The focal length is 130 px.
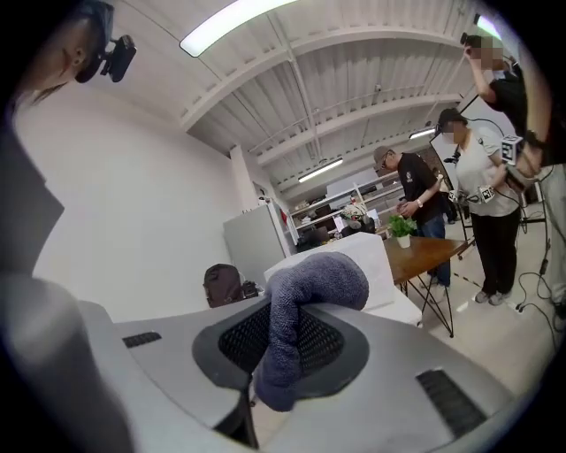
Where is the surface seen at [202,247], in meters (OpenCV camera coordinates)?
(-0.703, 0.180, 1.045)

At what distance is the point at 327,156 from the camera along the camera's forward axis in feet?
10.89

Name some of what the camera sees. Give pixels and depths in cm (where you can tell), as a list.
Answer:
- cloth [296,314]
- microwave [358,257]: 39.0 cm

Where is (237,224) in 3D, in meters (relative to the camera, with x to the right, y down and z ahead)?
(-0.441, -0.022, 1.221)

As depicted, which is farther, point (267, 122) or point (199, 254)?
point (267, 122)

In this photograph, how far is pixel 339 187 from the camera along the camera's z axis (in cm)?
424.8

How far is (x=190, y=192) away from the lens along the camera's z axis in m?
1.11

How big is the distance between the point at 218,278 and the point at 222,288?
0.240 feet

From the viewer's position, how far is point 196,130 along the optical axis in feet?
4.66

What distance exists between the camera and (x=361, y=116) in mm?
1837

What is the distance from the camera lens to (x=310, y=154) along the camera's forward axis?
3.04m

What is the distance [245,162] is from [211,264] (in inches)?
64.54

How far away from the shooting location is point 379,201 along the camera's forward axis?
3.88 metres

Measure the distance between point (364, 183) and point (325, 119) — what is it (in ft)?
6.44

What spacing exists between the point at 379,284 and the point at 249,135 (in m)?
2.48

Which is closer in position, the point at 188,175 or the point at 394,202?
the point at 188,175

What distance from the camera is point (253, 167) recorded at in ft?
7.19

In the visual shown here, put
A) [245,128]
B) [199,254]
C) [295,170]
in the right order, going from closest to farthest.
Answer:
[199,254] < [245,128] < [295,170]
